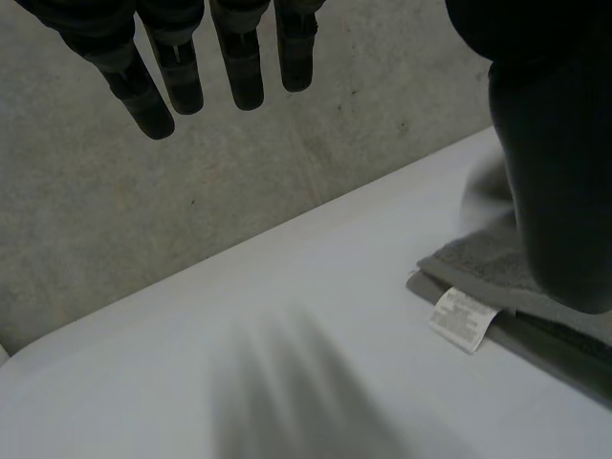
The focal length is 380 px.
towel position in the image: x=478, y=273
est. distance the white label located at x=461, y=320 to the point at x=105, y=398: 314 mm
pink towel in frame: NO
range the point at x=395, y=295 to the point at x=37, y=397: 386 mm
